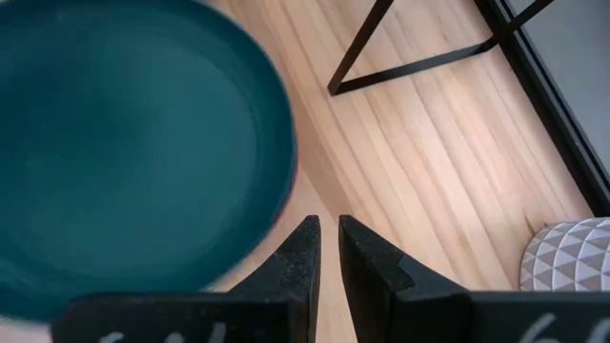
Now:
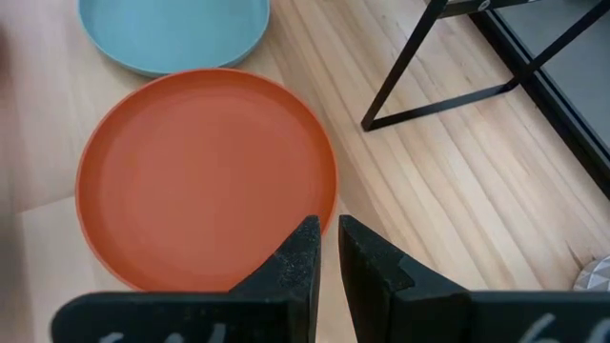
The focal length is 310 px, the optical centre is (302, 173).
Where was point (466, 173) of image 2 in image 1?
[434, 141]
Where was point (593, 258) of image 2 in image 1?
[545, 225]
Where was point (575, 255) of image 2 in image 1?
[529, 223]
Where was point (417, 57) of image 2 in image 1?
[393, 10]
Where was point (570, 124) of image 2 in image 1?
[541, 89]
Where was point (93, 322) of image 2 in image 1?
on the gripper
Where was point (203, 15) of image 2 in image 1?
out of view
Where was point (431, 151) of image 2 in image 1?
[400, 117]
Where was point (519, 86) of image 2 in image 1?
[497, 46]
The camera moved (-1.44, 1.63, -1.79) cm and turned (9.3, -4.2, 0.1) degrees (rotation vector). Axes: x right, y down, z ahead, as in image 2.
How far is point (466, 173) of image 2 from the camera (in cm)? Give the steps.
In image 1: (434, 141)
Lens distortion: small
Without the rotation = (434, 141) rotated by (-9.3, 4.2, -0.1) degrees = (461, 191)
Disparity in y = 191 − 173 = 18 px
Pixels from centre = 191 − 173 = 18 px
Depth = (focal length × move down − pixels from centre × move ahead) ÷ disparity = (310 × 1.63 − 18 × (-1.79)) ÷ 18 = (505.3 − (-32.22)) ÷ 18 = 537.52 ÷ 18 = 29.9 cm
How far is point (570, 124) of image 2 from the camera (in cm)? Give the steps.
In image 1: (541, 89)
Lens distortion: small
Without the rotation = (541, 89) rotated by (-9.3, 4.2, -0.1) degrees = (571, 137)
Disparity in y = 137 − 124 = 13 px
Pixels from centre = 137 − 173 = -36 px
Depth = (focal length × move down − pixels from centre × move ahead) ÷ disparity = (310 × 1.63 − (-36) × (-1.79)) ÷ 13 = (505.3 − 64.44) ÷ 13 = 440.86 ÷ 13 = 33.9 cm
